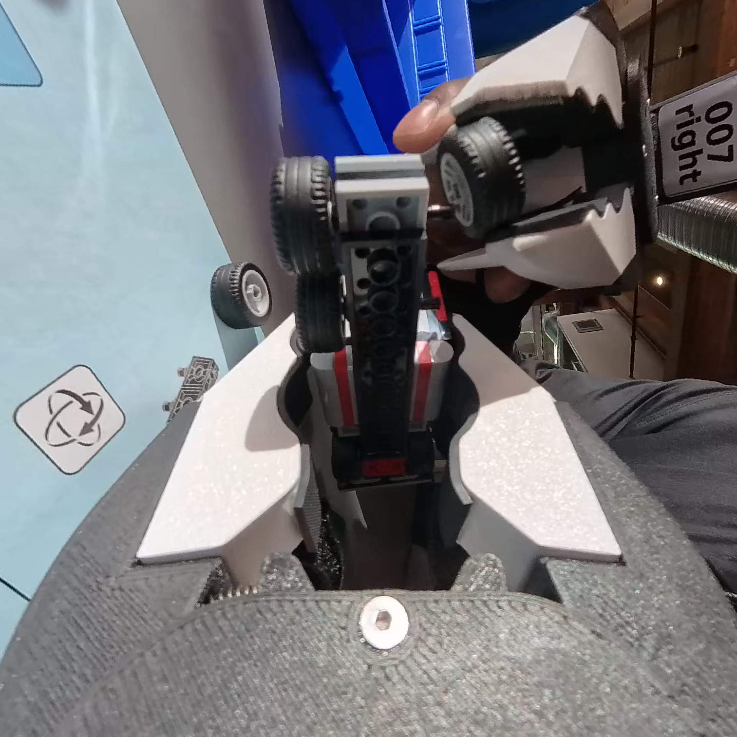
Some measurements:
Estimate the camera's range to the point at column 528, row 584. Report lengths in m. Leave out the unit.

0.066

Estimate the camera's range to the point at column 86, row 69. Report lengths in m. Leave out the unit.

0.088

Estimate the camera's range to the point at column 316, row 192. Report lengths in m. Leave out the unit.

0.068

